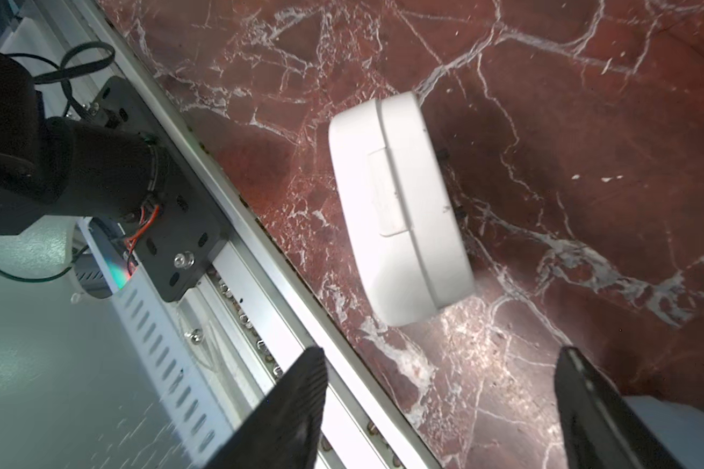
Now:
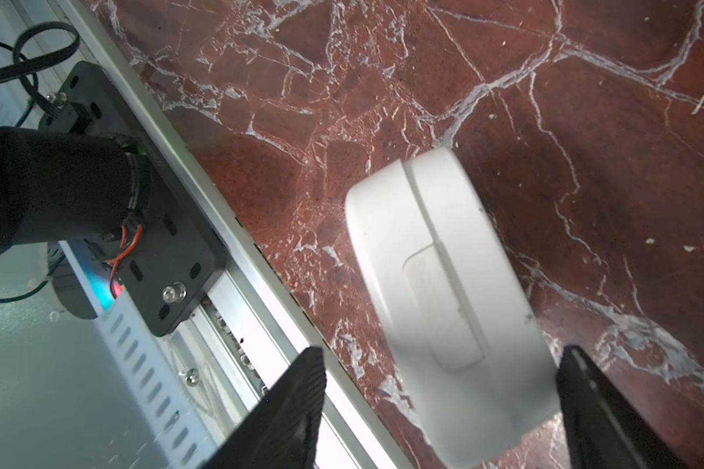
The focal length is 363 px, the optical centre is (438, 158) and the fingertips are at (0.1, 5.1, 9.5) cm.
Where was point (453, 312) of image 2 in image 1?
[390, 194]
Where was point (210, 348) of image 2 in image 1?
[213, 311]
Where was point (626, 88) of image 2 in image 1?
[551, 59]
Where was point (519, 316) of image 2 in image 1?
[441, 205]
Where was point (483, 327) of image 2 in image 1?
[411, 209]
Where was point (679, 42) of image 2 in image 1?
[588, 21]
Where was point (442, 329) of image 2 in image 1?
[381, 206]
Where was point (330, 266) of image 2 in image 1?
[318, 227]
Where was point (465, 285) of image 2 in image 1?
[402, 178]
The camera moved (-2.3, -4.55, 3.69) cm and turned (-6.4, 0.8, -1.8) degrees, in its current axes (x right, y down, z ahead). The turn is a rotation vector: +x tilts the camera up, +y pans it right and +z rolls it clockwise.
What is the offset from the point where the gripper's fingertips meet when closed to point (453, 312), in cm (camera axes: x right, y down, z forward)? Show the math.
In image 1: (390, 194)
Lens distortion: small
With the camera's turn undone = (390, 194) rotated by (6.4, -0.8, 1.8) degrees = (385, 152)
Disparity in y = 152 − 312 = -160 px
Pixels from centre = 152 − 158 = -6 px
Depth = (focal length × move down − pixels from centre × move ahead) ÷ disparity = (363 × (-4.55) − (-6) × 3.69) ÷ (-160) = (-1651.65 − (-22.14)) ÷ (-160) = -1629.51 ÷ (-160) = 10.2 cm
Right of the camera ≈ 0.4 cm
Down from the camera ≈ 4.0 cm
From the fingertips = (right, down, depth) − fingertips = (0.4, 4.0, 10.2) − (0.1, 5.1, 9.5) = (0.3, -1.1, 0.7) cm
Between the fingers? maybe
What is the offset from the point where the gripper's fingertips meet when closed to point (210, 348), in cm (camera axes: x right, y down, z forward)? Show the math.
In image 1: (213, 311)
Lens distortion: small
With the camera's turn undone = (213, 311) rotated by (6.4, -0.8, 1.8) degrees = (211, 259)
Disparity in y = 259 − 348 = -89 px
Pixels from centre = 259 − 158 = 101 px
Depth = (focal length × move down − pixels from centre × move ahead) ÷ disparity = (363 × (-4.55) − 101 × 3.69) ÷ (-89) = (-1651.65 − 372.69) ÷ (-89) = -2024.34 ÷ (-89) = 22.7 cm
Right of the camera ≈ -14.3 cm
Down from the camera ≈ 11.1 cm
From the fingertips = (right, down, depth) − fingertips = (-14.3, 11.1, 22.7) − (0.1, 5.1, 9.5) = (-14.4, 6.0, 13.2) cm
Between the fingers? no
